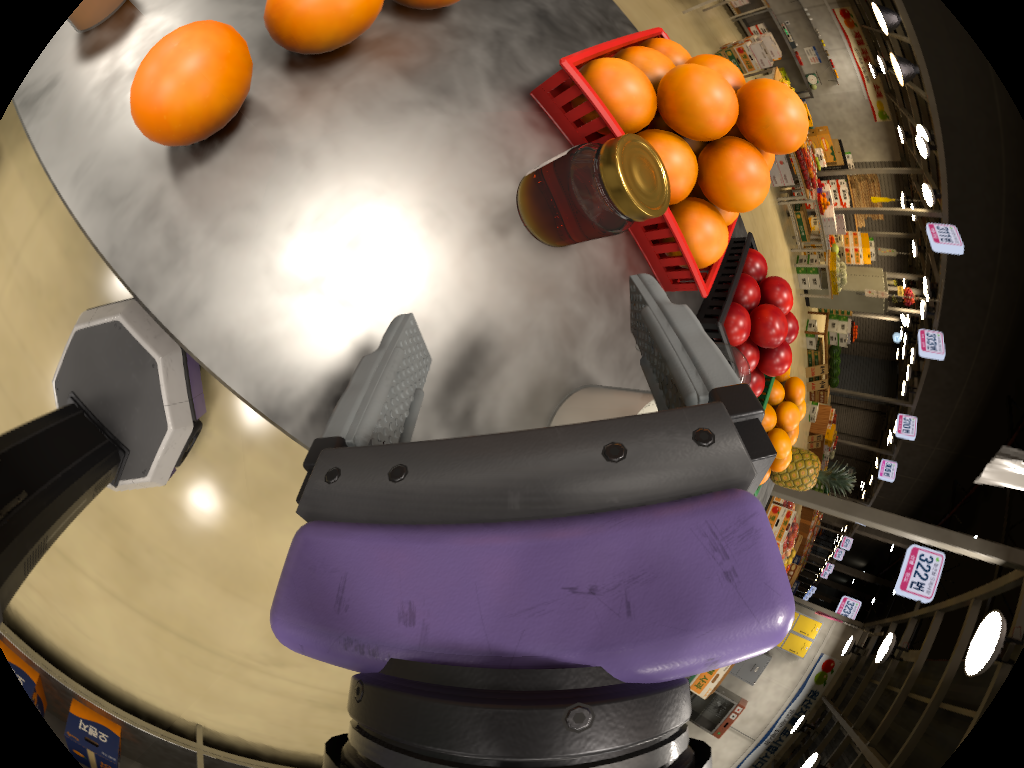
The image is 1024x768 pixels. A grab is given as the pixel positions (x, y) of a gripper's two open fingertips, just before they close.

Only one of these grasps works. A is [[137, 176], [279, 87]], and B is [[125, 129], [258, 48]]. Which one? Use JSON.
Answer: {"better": "B", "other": "slips"}

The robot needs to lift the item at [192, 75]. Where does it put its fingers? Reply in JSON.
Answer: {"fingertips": [[123, 134], [263, 52]]}

